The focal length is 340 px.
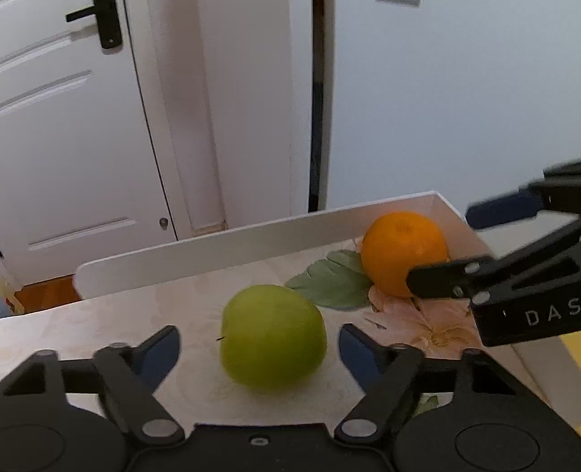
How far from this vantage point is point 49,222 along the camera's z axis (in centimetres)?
100.7

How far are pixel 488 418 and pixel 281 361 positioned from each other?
10.2 cm

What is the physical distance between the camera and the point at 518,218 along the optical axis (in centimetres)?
16.8

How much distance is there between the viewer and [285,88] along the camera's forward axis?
25.1cm

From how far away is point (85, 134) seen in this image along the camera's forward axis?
0.877m

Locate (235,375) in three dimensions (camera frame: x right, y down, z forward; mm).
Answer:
(-26, 67, 152)

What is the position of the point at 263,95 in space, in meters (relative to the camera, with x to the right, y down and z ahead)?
(-0.025, -0.141, 0.318)

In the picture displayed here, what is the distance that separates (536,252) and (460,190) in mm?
320

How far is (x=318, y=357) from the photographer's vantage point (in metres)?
0.157

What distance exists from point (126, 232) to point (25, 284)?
1.859ft

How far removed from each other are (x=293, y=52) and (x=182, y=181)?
0.976 metres

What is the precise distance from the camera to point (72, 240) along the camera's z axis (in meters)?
1.091

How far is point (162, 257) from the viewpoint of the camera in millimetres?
204

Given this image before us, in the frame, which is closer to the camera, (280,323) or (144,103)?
(280,323)

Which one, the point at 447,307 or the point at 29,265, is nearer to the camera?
the point at 447,307

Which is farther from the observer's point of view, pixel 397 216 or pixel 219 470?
pixel 397 216

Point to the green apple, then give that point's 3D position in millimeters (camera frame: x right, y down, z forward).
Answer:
(272, 335), at (-7, 44, 145)

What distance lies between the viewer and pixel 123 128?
3.009ft
